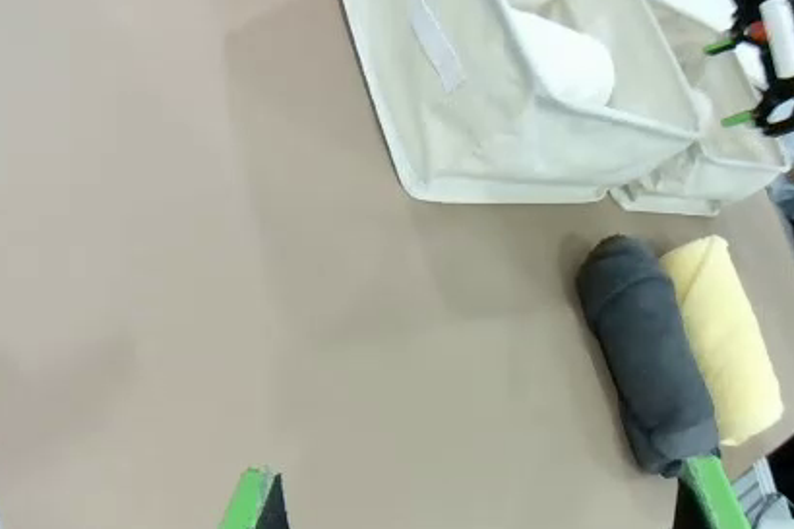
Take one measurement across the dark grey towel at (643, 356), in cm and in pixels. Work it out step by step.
True size ≈ 6.9 cm
Endpoints: (609, 368), (686, 342)
Size in the image = √((686 − 609)² + (368 − 342)²) = 81 px
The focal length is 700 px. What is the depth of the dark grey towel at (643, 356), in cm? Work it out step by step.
Depth = focal length × true size / size in the image = 700 × 6.9 / 81 = 59.6 cm
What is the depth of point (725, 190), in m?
0.811
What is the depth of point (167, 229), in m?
0.362
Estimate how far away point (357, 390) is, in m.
0.415
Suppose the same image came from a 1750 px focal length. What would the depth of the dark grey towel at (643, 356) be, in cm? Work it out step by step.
Depth = focal length × true size / size in the image = 1750 × 6.9 / 81 = 149.1 cm
